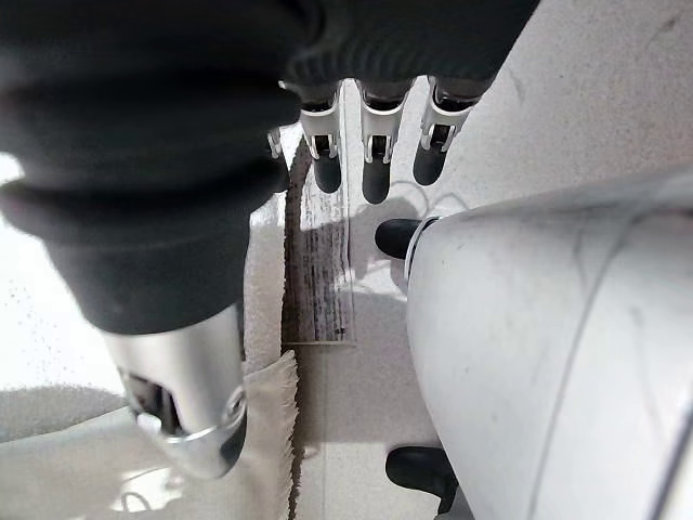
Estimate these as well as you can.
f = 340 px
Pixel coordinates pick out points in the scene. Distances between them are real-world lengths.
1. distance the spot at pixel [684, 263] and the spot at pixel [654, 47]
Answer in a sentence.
They're about 0.682 m apart.
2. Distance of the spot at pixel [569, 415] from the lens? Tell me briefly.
About 0.102 m.
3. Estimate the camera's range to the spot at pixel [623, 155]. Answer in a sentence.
It's roughly 0.514 m from the lens.
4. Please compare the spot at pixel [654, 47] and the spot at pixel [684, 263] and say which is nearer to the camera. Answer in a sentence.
The spot at pixel [684, 263] is in front.
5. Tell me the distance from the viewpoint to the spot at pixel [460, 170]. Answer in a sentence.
I'd estimate 0.531 m.
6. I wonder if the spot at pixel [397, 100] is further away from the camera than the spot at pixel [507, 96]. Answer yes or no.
no
